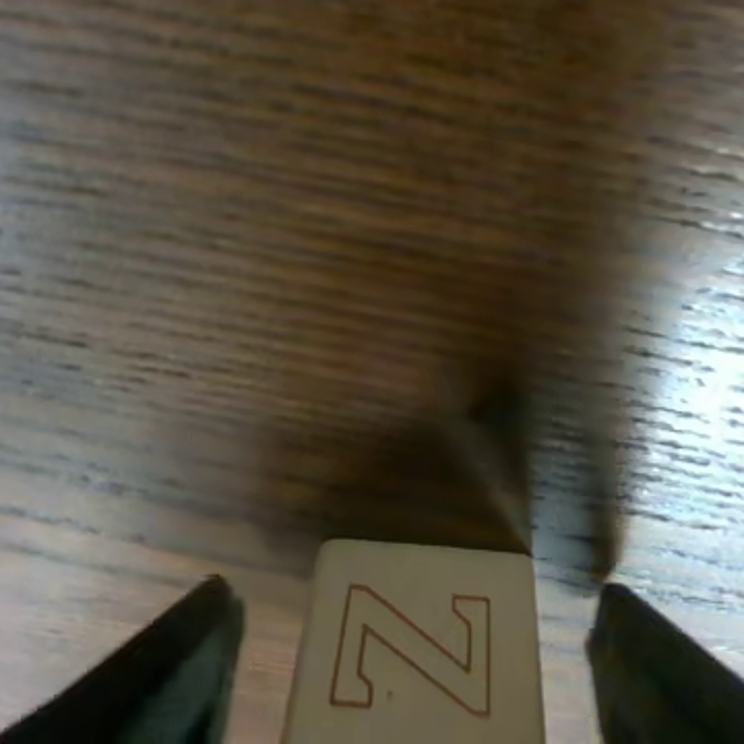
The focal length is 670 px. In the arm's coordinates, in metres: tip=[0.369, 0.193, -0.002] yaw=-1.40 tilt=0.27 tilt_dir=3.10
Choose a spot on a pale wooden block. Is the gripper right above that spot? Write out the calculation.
Pale wooden block: at (418, 660)
Going straight down, the gripper lands at: (413, 579)
Error right in the image ≈ 0.002 m
Error up in the image ≈ 0.012 m, after correcting for the viewing angle (in raw pixels, the point is below the landing spot)
Image right, in the arm's axes = (cos(yaw), sin(yaw)) = (cos(-1.40), sin(-1.40)) = (0.170, -0.985)
Image up, in the arm's axes = (-sin(yaw), cos(yaw)) = (0.985, 0.170)
Move = error right × image right + error up × image up = 0.002 × (0.170, -0.985) + 0.012 × (0.985, 0.170) = (0.012, 0.000) m
Goal = tip + move = (0.369, 0.193) + (0.012, 0.000) = (0.381, 0.193) m
Length of the move = √(0.012² + 0.000²) = 0.012 m
Lined up (within 0.02 m)? 0.012 < 0.02, so yes
